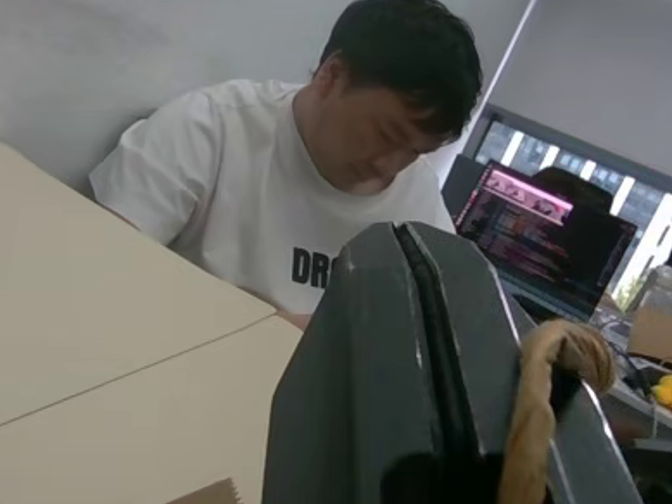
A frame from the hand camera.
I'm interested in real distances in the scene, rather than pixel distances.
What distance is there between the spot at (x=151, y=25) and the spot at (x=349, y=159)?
14 inches.

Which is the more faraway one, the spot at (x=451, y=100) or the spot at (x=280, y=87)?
The spot at (x=280, y=87).

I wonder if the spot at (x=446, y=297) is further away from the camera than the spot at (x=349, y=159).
No.

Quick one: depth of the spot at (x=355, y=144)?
32 inches.

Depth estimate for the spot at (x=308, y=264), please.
38 inches.

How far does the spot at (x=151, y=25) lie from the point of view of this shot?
37 inches.

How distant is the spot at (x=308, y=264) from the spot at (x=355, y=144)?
8 inches.

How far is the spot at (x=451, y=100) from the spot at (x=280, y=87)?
11 inches.

